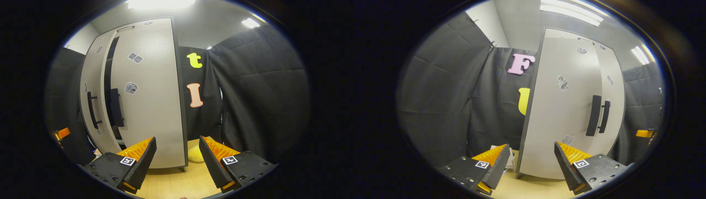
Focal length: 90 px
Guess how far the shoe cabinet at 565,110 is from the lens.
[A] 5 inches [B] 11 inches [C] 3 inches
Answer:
[B] 11 inches
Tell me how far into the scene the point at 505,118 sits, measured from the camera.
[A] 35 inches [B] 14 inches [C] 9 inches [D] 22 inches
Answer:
[A] 35 inches
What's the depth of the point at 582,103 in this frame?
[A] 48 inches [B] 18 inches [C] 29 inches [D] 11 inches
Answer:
[D] 11 inches
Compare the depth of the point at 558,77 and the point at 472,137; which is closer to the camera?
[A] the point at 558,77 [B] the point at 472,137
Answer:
[A] the point at 558,77
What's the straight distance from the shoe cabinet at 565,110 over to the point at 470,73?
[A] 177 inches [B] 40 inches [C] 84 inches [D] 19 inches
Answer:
[B] 40 inches
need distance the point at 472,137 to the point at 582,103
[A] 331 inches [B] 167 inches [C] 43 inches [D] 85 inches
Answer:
[C] 43 inches
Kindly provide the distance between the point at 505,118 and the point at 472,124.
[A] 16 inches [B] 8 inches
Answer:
[A] 16 inches
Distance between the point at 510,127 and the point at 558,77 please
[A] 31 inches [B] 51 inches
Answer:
[A] 31 inches
